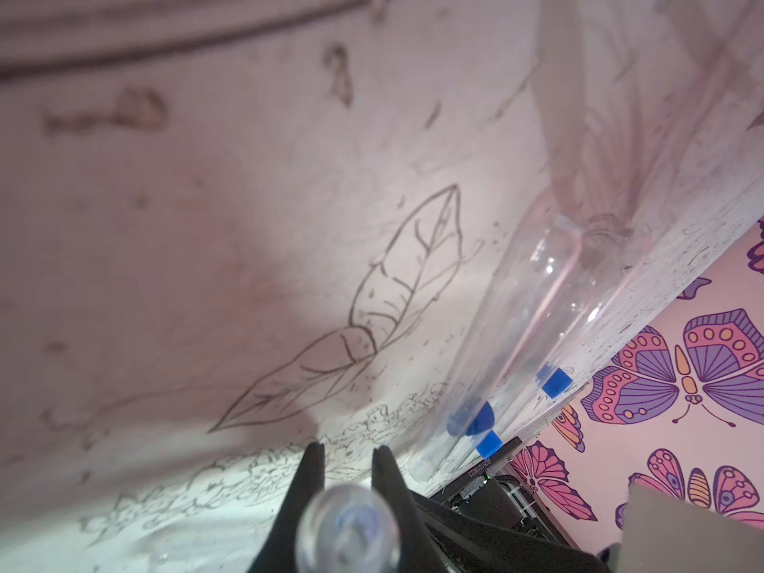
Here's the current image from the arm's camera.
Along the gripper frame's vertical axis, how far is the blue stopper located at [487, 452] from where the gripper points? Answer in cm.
down 9.2 centimeters
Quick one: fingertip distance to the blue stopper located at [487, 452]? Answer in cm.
around 14.4 centimeters
